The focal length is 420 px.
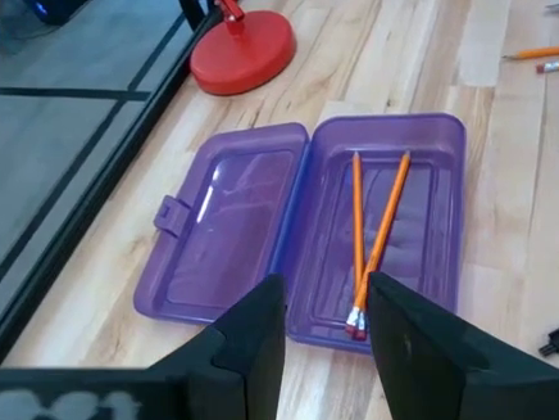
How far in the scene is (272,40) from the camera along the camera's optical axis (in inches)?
21.31

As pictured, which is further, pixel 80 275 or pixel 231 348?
pixel 80 275

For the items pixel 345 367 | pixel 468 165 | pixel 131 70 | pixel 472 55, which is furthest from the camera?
pixel 131 70

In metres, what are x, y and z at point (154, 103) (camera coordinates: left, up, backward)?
(0.166, 0.141, -0.561)

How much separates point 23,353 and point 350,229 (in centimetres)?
34.5

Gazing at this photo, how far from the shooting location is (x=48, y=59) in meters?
2.85

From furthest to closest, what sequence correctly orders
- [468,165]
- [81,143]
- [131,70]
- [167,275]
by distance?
[131,70] > [81,143] > [167,275] > [468,165]

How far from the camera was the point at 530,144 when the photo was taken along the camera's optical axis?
365mm

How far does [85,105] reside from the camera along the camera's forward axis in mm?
2346

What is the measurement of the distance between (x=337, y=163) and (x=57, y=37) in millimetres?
3285

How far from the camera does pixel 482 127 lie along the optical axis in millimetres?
392

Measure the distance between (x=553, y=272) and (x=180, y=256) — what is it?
12.81 inches

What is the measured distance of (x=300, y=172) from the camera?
1.265 feet

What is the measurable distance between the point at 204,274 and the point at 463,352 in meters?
0.35

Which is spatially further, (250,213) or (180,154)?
(180,154)

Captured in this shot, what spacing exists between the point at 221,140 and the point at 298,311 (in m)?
0.23

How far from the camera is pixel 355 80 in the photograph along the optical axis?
1.593 feet

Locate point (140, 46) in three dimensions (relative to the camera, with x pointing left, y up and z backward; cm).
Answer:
(83.4, 97.7, -253.2)

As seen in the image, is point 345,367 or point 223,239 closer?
point 345,367

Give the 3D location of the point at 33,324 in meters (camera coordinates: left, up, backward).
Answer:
(0.254, -0.118, -0.432)

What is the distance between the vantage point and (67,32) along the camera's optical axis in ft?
9.83

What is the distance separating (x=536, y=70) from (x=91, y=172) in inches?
76.21

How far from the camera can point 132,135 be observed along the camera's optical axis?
535 mm
